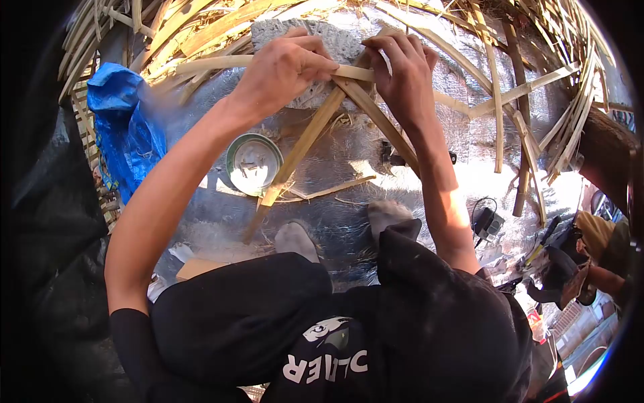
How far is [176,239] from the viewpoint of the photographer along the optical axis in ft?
1.74

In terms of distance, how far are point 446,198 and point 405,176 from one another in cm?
13.8

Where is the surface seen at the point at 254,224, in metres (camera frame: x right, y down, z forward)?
(-0.154, 0.055, 0.404)

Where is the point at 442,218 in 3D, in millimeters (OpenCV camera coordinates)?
(182, 32, 298)

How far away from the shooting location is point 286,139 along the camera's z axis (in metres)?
0.40

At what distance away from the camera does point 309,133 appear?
30.1 centimetres

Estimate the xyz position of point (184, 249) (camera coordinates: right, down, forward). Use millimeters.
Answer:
(-487, 171, 548)

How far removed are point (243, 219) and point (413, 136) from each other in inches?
16.49

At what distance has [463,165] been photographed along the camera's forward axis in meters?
0.39

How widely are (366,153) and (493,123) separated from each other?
0.33 metres

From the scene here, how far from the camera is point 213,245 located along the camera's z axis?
1.686ft

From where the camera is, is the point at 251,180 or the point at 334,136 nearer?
the point at 334,136

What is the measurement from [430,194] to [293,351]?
0.29 metres

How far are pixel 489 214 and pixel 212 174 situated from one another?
2.305 ft

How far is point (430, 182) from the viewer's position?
0.944 feet

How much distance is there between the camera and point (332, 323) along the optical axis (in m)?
0.24

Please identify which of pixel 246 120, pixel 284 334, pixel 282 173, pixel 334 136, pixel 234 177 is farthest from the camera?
pixel 234 177

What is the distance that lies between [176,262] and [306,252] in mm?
543

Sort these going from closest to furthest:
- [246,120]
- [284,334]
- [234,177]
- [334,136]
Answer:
[246,120], [284,334], [334,136], [234,177]

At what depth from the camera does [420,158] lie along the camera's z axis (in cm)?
27.7

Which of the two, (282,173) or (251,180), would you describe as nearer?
(282,173)

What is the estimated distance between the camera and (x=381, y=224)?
16.78 inches

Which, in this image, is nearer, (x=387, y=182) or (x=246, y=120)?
(x=246, y=120)
